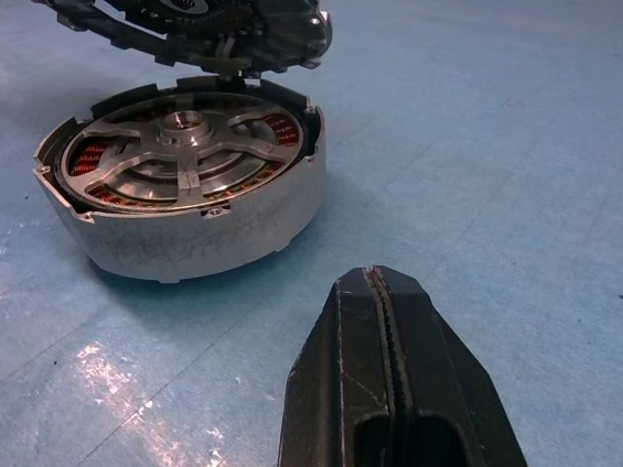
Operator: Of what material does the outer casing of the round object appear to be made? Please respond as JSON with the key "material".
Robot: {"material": "metal"}
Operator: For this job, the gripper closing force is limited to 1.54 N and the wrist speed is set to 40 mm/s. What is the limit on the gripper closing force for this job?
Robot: The gripper closing force is limited to 1.54 N.
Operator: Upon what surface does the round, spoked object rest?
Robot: The round, spoked object rests on a blue floor-like surface.
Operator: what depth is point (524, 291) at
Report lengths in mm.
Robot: 141 mm
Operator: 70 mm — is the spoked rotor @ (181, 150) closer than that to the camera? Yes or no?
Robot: no
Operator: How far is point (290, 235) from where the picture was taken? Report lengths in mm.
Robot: 149 mm
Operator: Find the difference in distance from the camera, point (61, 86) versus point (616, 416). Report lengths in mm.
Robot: 173 mm
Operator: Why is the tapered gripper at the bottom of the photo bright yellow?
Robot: It is black, not yellow.
